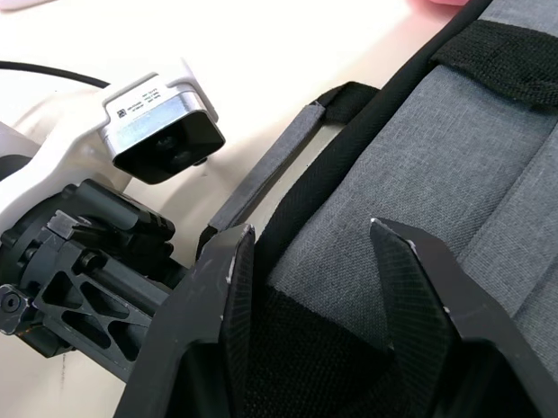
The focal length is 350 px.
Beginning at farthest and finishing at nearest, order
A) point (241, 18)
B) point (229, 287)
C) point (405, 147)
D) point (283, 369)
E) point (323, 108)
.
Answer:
point (241, 18)
point (323, 108)
point (405, 147)
point (283, 369)
point (229, 287)

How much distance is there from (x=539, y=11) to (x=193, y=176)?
18.4 cm

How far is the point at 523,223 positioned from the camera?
3.88 inches

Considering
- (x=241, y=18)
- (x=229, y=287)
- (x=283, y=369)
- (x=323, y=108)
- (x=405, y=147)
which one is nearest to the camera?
(x=229, y=287)

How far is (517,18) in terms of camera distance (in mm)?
141

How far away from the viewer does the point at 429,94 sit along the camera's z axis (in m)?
0.13

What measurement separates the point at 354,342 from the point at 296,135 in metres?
0.13

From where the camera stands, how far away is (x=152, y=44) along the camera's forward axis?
0.28 meters

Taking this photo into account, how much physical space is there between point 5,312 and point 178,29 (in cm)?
24.6

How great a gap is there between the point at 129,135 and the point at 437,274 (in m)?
0.11

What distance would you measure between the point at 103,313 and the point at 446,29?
6.48 inches

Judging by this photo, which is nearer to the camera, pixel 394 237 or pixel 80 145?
pixel 394 237

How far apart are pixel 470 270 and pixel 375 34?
20.1 centimetres

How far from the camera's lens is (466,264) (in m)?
0.10

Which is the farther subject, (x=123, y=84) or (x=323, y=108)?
(x=323, y=108)

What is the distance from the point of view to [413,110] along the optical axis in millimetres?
125

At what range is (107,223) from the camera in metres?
0.12

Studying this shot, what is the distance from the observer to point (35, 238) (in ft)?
0.37

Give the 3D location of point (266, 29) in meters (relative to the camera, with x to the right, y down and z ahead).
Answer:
(-0.009, -0.133, 0.262)

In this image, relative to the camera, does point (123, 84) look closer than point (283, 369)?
No

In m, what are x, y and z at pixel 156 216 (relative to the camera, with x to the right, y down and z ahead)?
(-0.046, 0.003, 0.134)

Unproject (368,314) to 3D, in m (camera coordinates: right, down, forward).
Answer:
(0.024, 0.028, 0.095)

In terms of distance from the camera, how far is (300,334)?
0.312 ft
